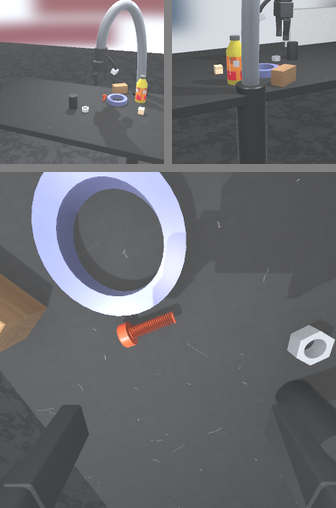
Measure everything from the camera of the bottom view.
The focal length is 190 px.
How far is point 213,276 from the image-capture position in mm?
166

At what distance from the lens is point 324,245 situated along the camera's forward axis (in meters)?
0.152

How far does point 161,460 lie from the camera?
0.270m

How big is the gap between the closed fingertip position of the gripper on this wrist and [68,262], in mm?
139

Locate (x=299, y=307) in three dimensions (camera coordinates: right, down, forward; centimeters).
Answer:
(12.7, -3.0, 17.4)

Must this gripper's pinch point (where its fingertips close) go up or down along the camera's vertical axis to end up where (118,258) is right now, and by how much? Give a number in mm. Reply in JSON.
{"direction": "up", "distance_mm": 107}

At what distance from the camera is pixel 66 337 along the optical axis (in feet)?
0.646

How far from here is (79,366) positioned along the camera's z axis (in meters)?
0.210

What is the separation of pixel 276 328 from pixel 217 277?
81 mm

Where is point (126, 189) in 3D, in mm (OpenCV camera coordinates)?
(-30, -110, 140)

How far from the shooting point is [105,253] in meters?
0.163

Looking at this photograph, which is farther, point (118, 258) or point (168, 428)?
point (168, 428)

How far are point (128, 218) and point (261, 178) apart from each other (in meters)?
0.105

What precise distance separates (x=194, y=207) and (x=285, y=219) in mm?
74

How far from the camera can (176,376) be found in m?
0.211

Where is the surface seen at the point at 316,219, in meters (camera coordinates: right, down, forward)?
(0.120, -0.097, 0.145)

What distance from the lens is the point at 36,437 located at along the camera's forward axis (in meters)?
1.408

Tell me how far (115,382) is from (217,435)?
151mm

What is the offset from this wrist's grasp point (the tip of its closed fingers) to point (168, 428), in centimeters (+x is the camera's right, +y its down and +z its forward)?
(-0.3, 7.8, 15.7)

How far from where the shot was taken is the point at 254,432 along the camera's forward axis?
24.3cm

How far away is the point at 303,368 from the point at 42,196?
0.903 ft

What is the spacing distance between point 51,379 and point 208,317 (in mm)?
187

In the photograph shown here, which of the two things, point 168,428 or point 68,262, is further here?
point 168,428
